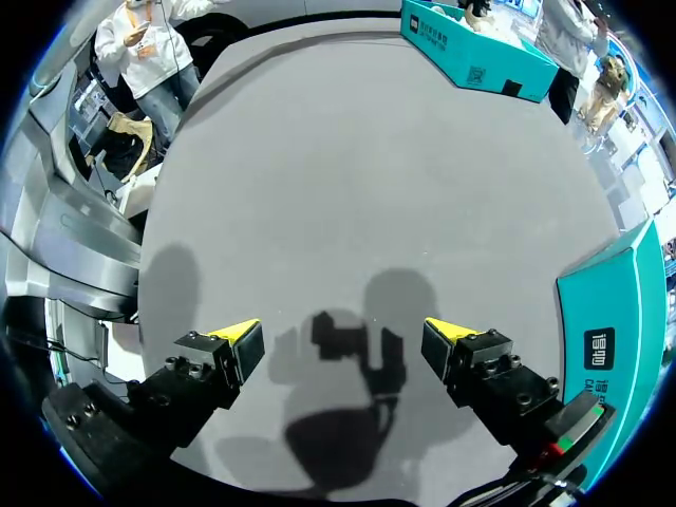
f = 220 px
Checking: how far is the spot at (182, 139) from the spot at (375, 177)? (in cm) 40
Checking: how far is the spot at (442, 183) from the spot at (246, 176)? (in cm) 26
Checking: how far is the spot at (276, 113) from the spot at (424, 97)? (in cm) 26
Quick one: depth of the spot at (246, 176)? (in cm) 28
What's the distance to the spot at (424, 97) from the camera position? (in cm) 32
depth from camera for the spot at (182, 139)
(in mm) 340
